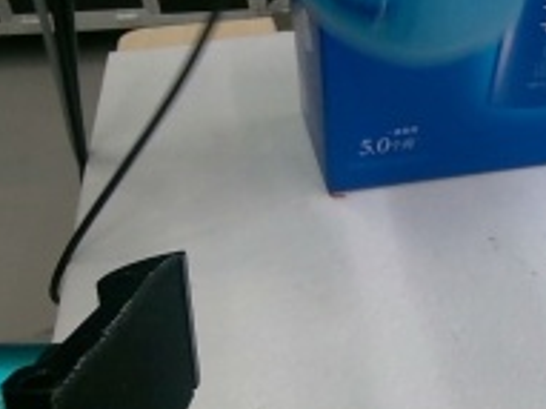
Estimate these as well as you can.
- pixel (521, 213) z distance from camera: 34.1 centimetres.
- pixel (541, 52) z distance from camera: 32.2 centimetres.
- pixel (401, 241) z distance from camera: 33.2 centimetres.
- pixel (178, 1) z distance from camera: 204.0 centimetres.
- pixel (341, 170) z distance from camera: 35.9 centimetres.
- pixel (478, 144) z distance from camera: 35.7 centimetres.
